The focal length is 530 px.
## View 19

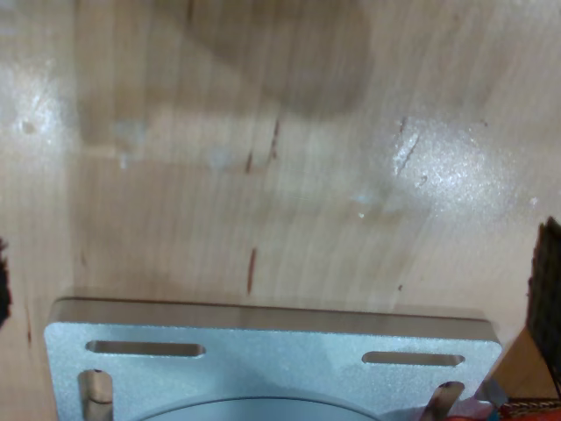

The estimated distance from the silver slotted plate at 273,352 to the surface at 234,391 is 18 millimeters.
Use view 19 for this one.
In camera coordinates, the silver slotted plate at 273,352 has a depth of 129 millimeters.
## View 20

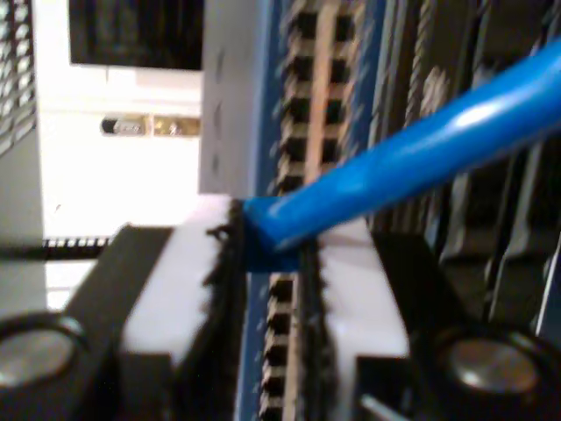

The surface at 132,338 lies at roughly 63 millimeters from the camera.
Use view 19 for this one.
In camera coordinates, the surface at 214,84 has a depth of 95 millimeters.
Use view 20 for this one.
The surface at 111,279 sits 73 millimeters from the camera.
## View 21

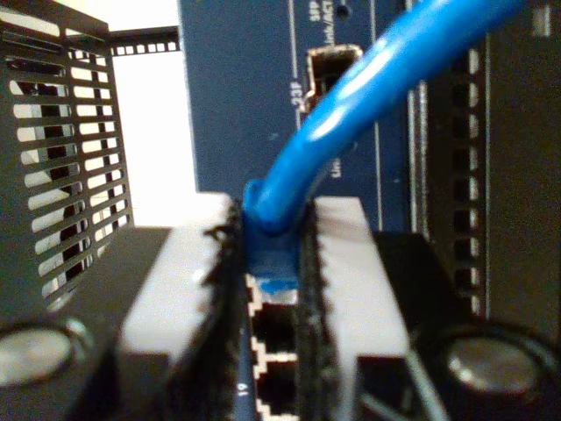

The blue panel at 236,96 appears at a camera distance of 105 millimeters.
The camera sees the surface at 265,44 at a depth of 104 millimeters.
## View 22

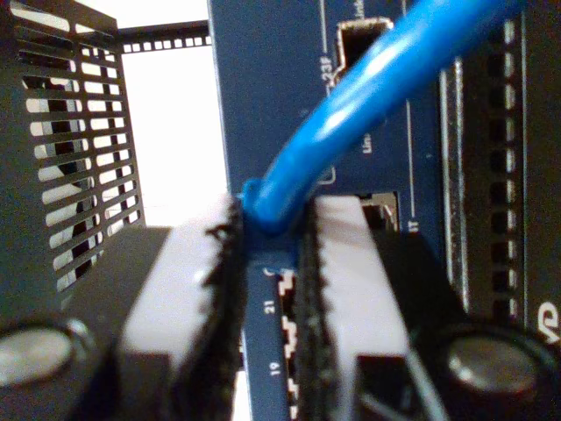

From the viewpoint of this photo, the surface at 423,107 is 105 millimeters away.
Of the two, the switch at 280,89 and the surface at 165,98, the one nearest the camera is the switch at 280,89.
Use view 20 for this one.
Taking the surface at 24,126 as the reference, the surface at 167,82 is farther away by 2018 millimeters.
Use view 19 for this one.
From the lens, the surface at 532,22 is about 93 millimeters away.
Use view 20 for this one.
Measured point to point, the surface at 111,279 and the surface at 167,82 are 2561 millimeters apart.
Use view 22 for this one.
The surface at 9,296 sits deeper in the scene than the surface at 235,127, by 185 millimeters.
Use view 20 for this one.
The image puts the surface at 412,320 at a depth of 66 millimeters.
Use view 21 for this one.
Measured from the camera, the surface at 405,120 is 105 millimeters away.
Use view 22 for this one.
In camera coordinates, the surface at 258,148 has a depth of 107 millimeters.
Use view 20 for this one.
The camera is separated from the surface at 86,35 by 2250 millimeters.
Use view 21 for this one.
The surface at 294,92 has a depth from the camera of 105 millimeters.
